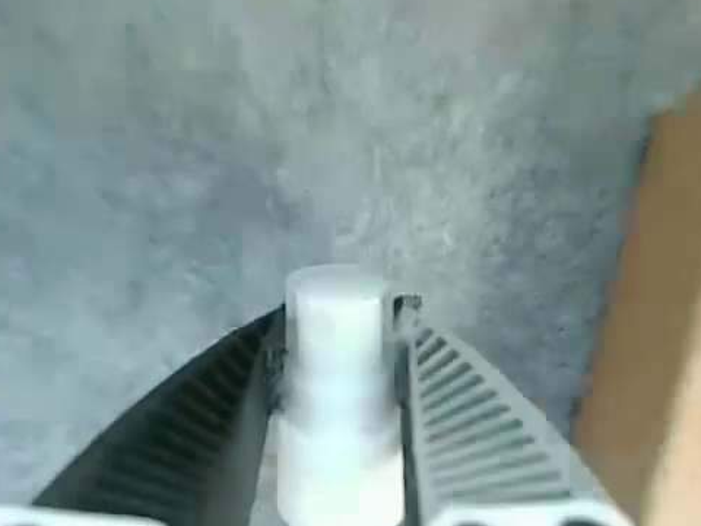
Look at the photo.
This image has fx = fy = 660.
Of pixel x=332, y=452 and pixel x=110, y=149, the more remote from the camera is pixel x=110, y=149.
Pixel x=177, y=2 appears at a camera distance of 15.2 centimetres.
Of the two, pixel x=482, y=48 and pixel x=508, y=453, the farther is pixel x=482, y=48.
